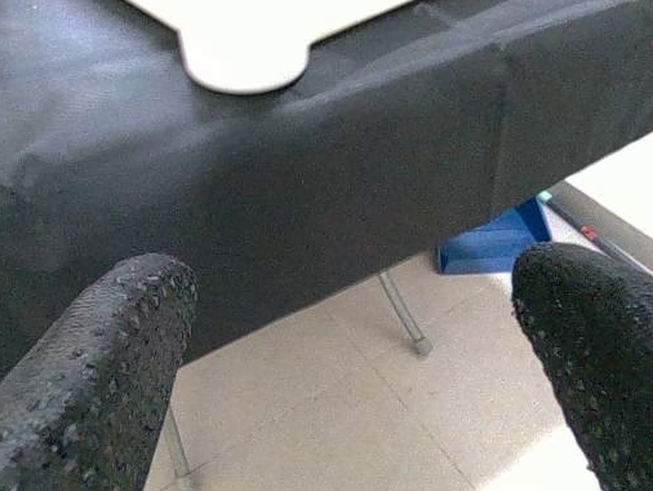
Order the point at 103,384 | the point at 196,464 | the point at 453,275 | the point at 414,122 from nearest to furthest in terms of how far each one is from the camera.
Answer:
the point at 103,384 → the point at 414,122 → the point at 196,464 → the point at 453,275

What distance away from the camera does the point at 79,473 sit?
0.195ft

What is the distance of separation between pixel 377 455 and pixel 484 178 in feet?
2.124

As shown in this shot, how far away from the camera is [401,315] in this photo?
0.939m

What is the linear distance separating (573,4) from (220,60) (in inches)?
8.12

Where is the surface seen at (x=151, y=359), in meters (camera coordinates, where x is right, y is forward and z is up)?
(-0.026, 0.078, -0.017)

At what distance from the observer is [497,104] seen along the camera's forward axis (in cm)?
27.6

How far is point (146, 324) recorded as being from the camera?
3.01 inches

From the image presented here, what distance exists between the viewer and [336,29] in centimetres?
26.1

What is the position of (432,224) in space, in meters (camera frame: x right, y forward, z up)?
(0.061, 0.302, 0.012)

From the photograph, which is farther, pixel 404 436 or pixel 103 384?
pixel 404 436

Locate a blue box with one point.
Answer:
[497,246]

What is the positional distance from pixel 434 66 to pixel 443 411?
747 mm

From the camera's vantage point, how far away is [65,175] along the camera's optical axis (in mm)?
188

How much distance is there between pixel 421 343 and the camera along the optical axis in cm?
94.5

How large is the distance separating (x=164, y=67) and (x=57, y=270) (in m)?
0.101

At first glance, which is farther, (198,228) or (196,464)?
(196,464)

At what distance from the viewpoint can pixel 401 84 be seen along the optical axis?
0.794 feet
